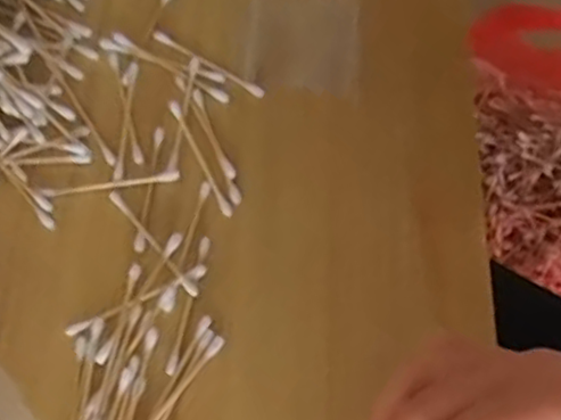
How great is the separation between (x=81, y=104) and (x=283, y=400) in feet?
0.636

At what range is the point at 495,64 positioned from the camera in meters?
0.833

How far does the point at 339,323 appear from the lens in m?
0.378

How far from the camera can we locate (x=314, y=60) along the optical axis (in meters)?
0.437

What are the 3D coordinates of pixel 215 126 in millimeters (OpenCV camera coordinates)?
(-35, -45, 420)

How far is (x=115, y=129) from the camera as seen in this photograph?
416 millimetres

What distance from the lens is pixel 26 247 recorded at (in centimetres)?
38.1

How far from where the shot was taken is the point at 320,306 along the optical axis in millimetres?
381

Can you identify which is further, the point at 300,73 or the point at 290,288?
the point at 300,73

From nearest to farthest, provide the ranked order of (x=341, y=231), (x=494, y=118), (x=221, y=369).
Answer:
1. (x=221, y=369)
2. (x=341, y=231)
3. (x=494, y=118)

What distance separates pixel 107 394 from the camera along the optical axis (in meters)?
0.345

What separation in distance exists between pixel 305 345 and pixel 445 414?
124 mm

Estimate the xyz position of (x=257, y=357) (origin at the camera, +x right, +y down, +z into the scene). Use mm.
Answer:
(-11, 71, 364)

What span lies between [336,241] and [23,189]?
0.528 ft

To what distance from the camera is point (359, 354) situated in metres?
0.372

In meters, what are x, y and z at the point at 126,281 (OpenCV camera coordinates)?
(-0.074, 0.035, 0.371)

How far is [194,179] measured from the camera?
402 millimetres

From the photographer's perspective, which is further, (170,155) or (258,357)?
(170,155)

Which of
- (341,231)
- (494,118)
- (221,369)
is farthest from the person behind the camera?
(494,118)

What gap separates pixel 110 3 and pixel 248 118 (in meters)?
0.111

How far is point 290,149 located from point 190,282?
0.315 ft

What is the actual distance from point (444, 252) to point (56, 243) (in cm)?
19.8

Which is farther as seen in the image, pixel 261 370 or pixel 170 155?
pixel 170 155
